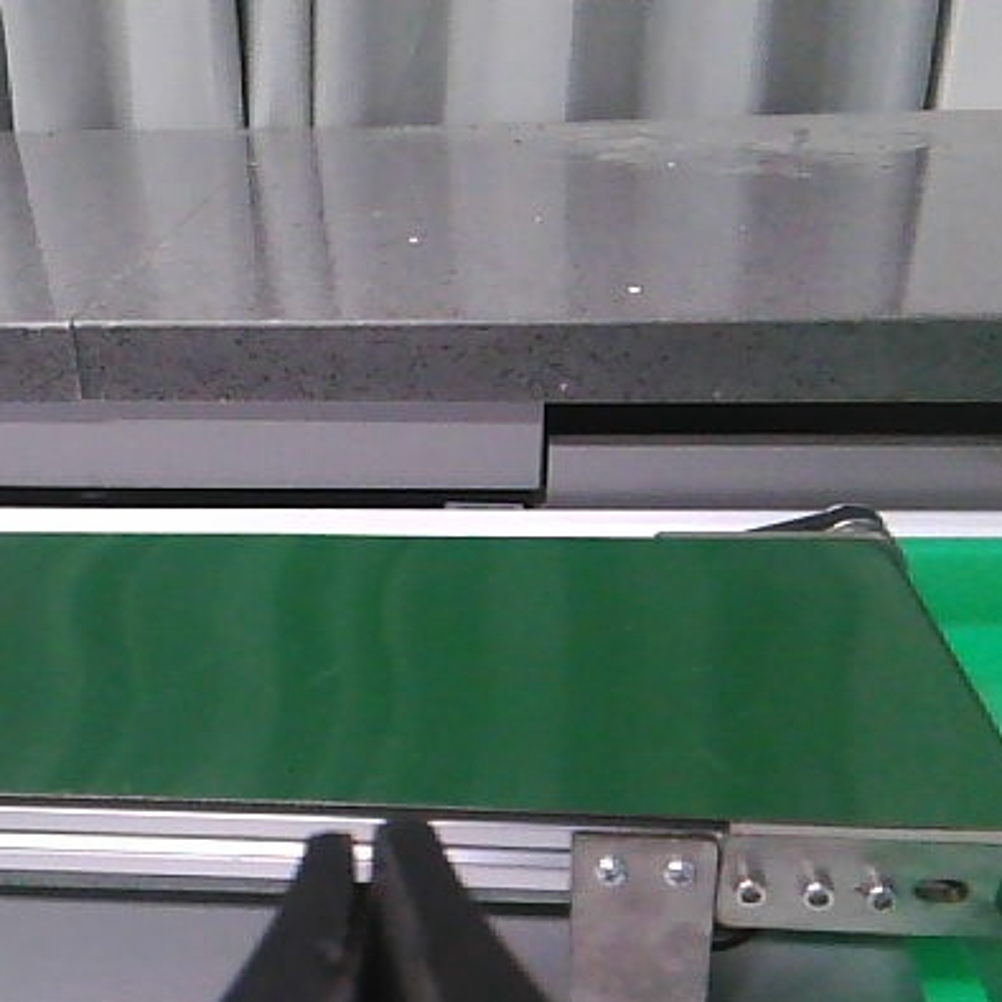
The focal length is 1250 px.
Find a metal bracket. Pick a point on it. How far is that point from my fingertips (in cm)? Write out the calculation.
Where the fingertips would meet: pixel (390, 924), depth ≈ 11.7 cm
Metal bracket: pixel (639, 888), depth ≈ 29.5 cm
Ahead = object depth − fingertip depth = 29.5 − 11.7 = 17.8 cm
Right of the fingertips ≈ 6.3 cm
Down from the fingertips ≈ 4.0 cm
Total distance = √(ahead² + right² + down²) = √(17.8² + 6.3² + 4.0²) = 19.3 cm
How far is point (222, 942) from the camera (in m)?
0.359
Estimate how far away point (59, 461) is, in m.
0.631
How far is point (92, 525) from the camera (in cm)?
61.7
